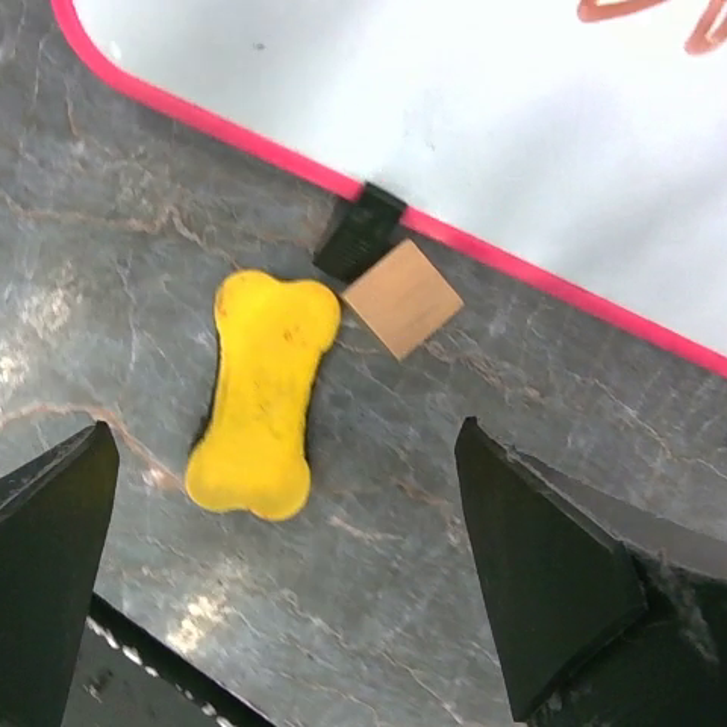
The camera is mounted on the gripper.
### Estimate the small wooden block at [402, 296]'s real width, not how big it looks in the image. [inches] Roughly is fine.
Approx. 1 inch

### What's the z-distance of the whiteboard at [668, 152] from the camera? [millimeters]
Approx. 153 millimeters

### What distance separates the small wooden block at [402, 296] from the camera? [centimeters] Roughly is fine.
Approx. 18 centimeters

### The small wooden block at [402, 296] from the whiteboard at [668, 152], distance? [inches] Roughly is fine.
Approx. 3 inches

